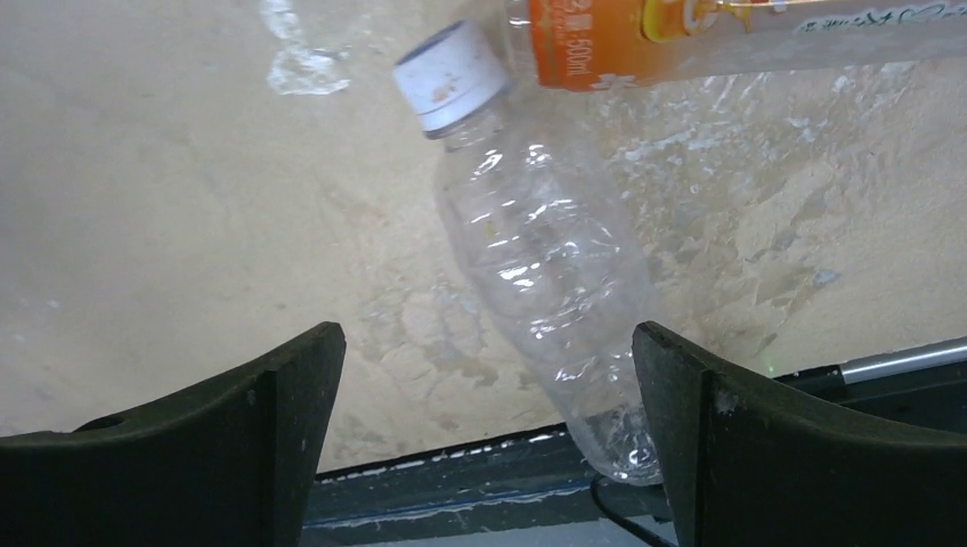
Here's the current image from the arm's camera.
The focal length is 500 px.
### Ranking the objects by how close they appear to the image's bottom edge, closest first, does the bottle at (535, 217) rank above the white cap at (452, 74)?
yes

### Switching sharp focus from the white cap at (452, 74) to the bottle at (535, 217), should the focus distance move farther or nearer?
farther

